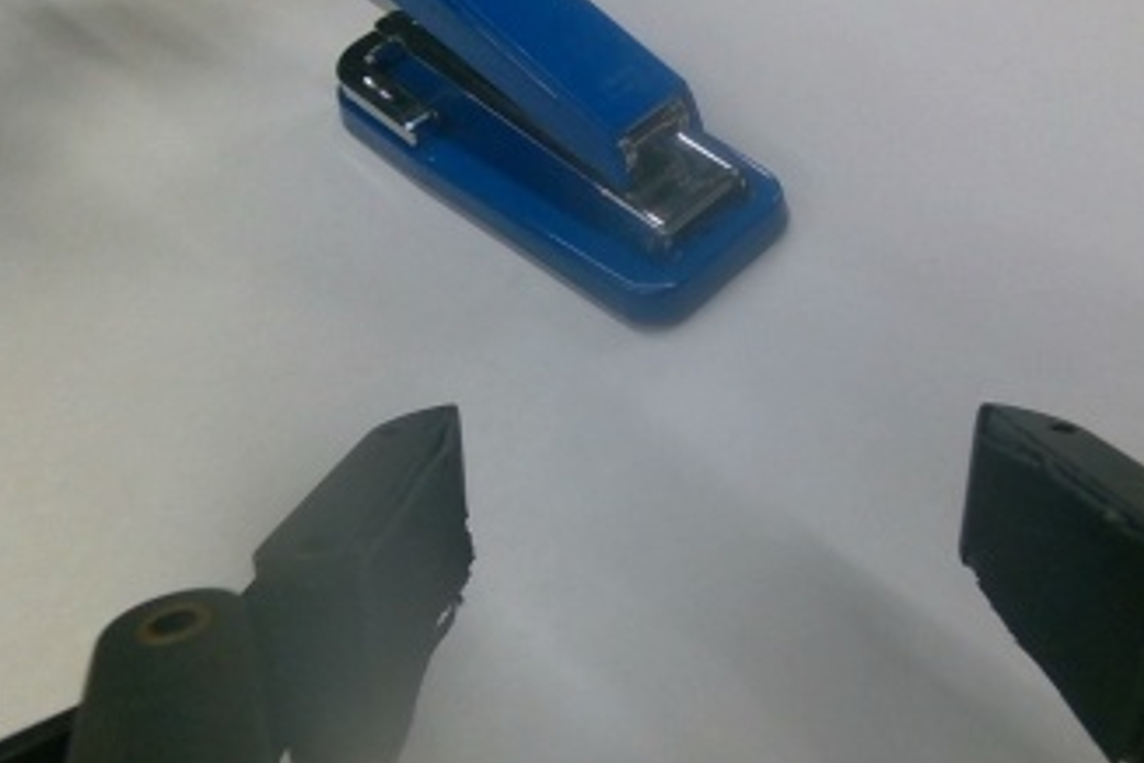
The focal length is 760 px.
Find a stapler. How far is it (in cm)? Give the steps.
Location: (561, 134)
Endpoints: (485, 225), (626, 34)
Apparent size = sqrt((626 - 485)**2 + (225 - 34)**2) = 237 px
Physical size ~ 5.5 cm
Depth = focal length * physical size / apparent size = 760 * 5.5 / 237 = 17.6 cm
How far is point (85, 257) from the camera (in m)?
0.20
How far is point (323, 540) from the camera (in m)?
0.07
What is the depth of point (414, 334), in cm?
17.5
